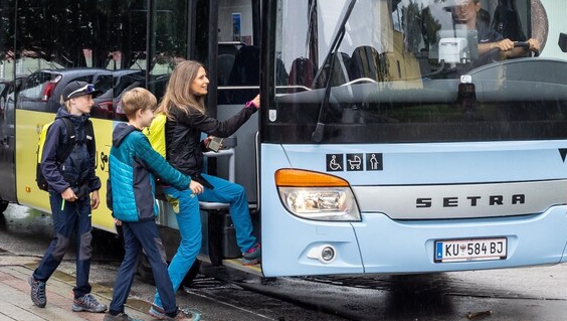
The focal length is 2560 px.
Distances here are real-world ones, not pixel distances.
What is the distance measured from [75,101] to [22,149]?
6.93 metres

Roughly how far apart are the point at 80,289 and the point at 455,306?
10.4 ft

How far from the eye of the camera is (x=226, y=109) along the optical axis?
18562 millimetres

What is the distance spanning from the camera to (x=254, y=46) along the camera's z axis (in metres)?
18.2

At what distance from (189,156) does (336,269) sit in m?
1.47

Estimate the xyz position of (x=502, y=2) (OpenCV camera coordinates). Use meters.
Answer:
(1.46, -1.05, 17.11)

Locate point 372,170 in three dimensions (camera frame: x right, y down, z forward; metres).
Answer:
(0.56, 0.06, 16.22)

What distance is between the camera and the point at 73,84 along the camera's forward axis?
17559 mm

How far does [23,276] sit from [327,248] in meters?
5.14

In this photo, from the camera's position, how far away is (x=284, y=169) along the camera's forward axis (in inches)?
641

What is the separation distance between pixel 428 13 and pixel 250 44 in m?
1.99

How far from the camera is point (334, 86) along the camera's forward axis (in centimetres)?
1617

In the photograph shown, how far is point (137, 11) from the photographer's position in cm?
1970

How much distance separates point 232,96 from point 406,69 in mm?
2488

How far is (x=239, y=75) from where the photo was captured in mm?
18546

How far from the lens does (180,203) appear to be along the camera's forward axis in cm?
1701

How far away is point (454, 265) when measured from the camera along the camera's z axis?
16612mm

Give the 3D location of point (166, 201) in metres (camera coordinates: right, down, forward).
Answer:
(-0.84, 0.29, 18.33)
